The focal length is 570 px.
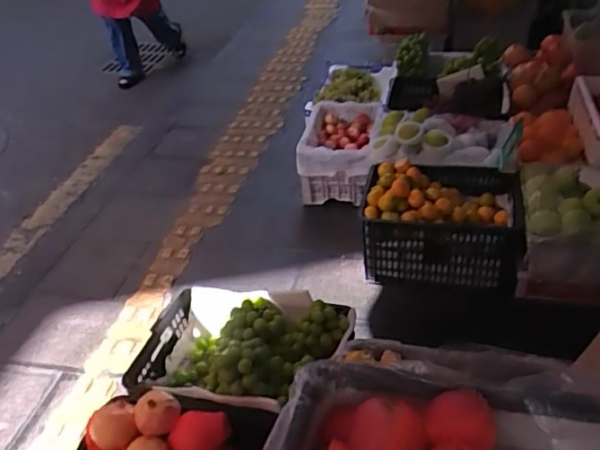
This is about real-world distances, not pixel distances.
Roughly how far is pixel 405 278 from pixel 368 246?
167 millimetres

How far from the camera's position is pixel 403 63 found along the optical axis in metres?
2.383

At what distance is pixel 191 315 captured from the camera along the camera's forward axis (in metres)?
1.520

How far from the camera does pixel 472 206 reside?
5.821 feet

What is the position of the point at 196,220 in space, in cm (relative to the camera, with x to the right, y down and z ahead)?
(-40.4, -1.9, 225.9)

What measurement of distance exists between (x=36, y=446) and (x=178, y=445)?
0.620 meters

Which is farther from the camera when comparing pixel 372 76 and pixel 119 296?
pixel 372 76

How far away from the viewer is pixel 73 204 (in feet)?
9.032

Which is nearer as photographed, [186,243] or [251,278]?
[251,278]

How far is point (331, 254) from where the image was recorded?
194.7 cm

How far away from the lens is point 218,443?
1156mm

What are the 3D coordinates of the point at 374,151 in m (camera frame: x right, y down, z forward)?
(0.259, -0.257, 1.953)

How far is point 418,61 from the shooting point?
2.441 m

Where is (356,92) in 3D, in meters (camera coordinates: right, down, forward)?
(0.273, -0.637, 2.717)

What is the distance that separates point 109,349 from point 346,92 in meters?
1.558

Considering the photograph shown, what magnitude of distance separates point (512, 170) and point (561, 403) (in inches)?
47.39

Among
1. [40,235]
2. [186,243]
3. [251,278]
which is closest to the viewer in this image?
[251,278]

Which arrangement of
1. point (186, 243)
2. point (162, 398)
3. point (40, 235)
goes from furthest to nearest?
1. point (40, 235)
2. point (186, 243)
3. point (162, 398)

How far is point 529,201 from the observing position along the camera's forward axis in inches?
61.66

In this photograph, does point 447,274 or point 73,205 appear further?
point 73,205

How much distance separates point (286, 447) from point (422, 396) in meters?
0.185

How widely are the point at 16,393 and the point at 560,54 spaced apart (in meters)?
2.225

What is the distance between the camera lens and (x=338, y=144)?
2.233 meters
